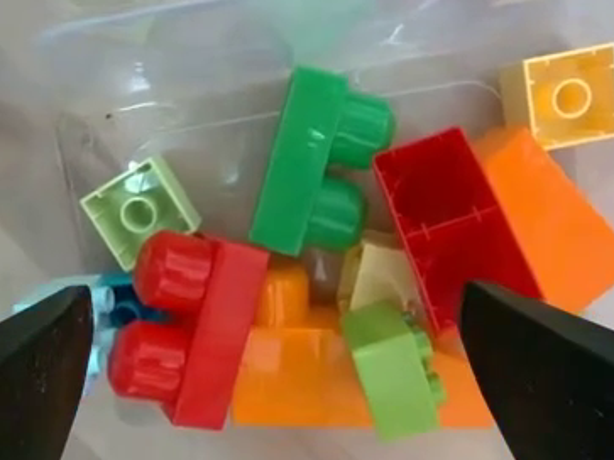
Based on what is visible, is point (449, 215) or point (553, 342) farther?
point (449, 215)

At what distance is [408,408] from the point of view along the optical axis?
0.174 meters

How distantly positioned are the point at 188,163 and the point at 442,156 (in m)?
0.097

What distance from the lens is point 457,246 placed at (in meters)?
0.184

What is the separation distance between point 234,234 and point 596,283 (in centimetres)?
13.1

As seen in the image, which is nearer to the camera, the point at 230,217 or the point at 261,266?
the point at 261,266

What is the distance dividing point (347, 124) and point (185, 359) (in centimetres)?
9.8

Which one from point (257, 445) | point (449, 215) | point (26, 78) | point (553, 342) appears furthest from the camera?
point (257, 445)

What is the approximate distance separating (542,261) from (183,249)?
121 mm

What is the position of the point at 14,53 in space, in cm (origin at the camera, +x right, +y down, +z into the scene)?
(-11.8, -7.1, 20.7)

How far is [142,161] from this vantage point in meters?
0.197

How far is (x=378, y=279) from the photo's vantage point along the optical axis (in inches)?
7.84

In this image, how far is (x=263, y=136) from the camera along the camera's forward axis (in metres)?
0.220

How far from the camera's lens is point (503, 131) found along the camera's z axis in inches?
8.15

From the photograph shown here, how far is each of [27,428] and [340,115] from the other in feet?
0.470

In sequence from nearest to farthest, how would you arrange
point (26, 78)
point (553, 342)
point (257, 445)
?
point (553, 342)
point (26, 78)
point (257, 445)

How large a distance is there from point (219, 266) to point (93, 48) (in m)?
0.103

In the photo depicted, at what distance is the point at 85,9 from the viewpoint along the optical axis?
0.206 metres

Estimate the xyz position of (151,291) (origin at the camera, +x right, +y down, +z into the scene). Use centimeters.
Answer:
(-5.4, 2.1, 18.6)

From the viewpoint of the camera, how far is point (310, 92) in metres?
0.185

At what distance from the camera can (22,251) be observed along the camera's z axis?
22.2 centimetres

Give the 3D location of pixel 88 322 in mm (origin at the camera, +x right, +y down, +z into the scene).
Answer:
(-41, 17, 100)

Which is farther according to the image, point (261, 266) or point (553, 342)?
point (261, 266)
